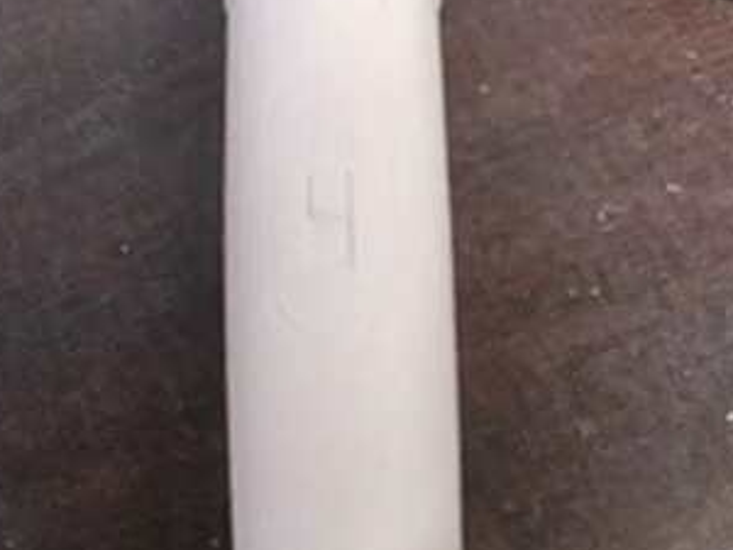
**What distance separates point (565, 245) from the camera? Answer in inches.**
5.7

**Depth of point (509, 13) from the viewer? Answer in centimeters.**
16.0

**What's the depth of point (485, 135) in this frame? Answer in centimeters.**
15.1

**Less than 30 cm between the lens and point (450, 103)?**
Yes

